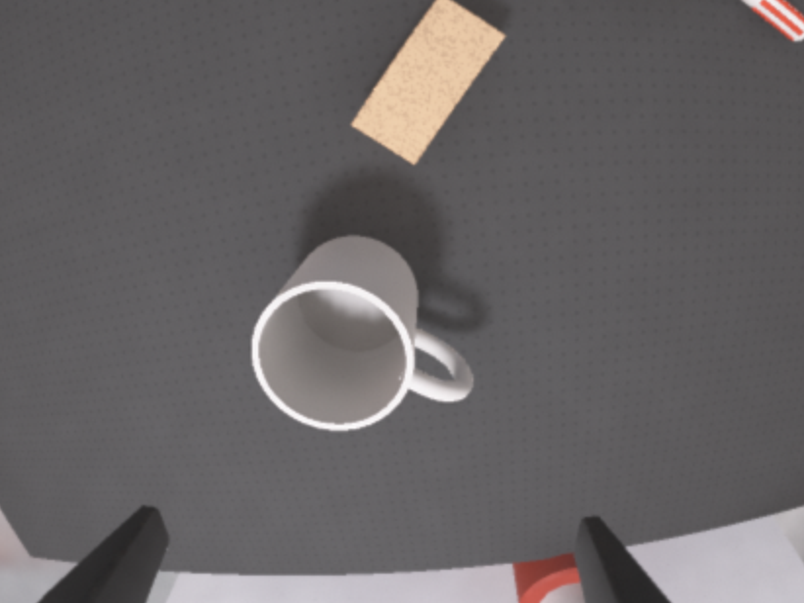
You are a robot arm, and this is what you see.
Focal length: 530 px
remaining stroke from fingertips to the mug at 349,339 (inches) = 8.8
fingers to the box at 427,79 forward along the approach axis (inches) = 7.7
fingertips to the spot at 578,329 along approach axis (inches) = 8.9
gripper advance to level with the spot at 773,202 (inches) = 8.9
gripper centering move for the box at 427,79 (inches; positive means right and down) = 0.5, -3.2
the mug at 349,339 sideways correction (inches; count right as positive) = -1.3
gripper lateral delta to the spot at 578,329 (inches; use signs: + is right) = 4.2
